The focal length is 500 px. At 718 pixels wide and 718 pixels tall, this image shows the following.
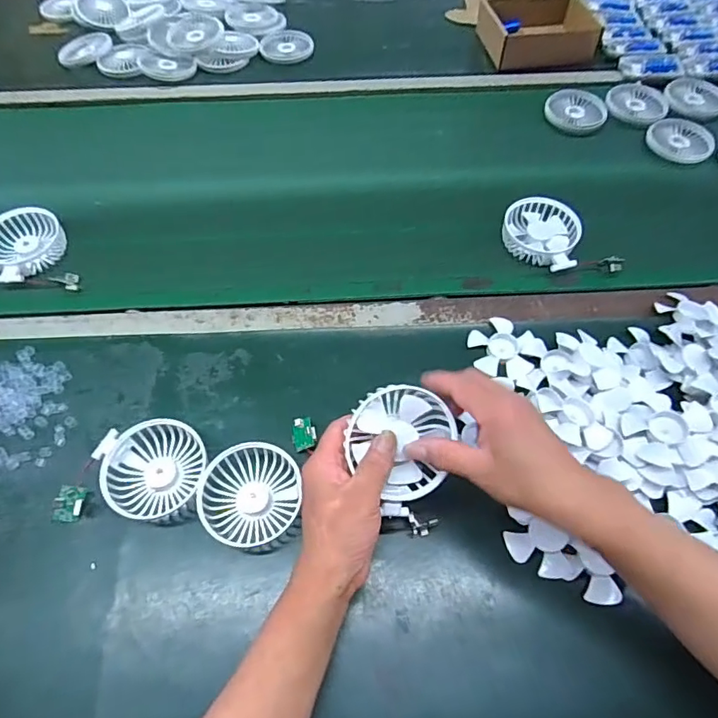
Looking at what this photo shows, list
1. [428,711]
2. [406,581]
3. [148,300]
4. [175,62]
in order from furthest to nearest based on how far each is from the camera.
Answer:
1. [175,62]
2. [148,300]
3. [406,581]
4. [428,711]

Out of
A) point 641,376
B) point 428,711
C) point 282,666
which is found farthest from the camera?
point 641,376

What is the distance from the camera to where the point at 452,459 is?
0.363m

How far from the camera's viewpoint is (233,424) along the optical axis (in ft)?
1.629

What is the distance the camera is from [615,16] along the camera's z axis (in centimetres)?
85.3

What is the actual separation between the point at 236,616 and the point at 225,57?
804mm

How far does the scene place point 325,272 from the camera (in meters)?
0.693

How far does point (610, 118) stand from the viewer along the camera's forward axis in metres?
0.734

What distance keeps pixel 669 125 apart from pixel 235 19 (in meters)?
0.706

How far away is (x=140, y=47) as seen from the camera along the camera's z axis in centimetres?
79.0

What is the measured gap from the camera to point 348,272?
0.689m

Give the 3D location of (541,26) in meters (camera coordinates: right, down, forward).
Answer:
(0.311, -0.568, 0.852)

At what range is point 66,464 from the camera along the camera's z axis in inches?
18.57

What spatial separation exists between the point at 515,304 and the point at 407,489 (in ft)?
0.909

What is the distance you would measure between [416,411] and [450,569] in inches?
5.87

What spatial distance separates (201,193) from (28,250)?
8.56 inches

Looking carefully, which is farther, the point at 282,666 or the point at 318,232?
the point at 318,232

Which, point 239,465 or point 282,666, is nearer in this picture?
point 282,666

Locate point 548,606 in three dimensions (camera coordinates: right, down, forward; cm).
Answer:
(16.2, 21.1, 42.6)

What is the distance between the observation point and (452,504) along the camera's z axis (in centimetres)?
46.3

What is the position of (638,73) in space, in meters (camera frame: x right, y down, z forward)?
(0.427, -0.435, 0.762)

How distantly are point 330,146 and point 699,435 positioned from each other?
0.556 metres

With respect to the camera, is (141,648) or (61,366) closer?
(141,648)
